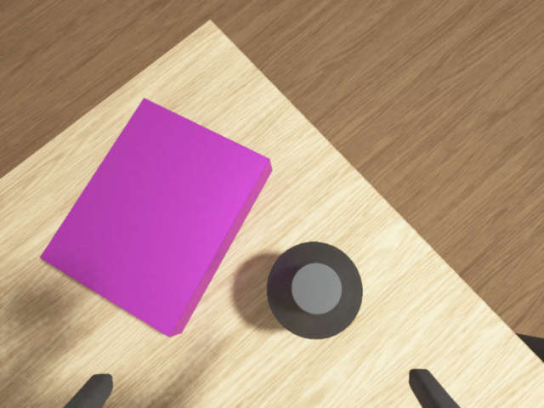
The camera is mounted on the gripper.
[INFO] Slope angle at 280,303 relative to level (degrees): 52
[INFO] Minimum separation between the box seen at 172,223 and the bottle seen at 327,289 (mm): 56
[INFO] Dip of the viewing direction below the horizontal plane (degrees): 76
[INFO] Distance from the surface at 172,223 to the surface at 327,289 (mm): 179
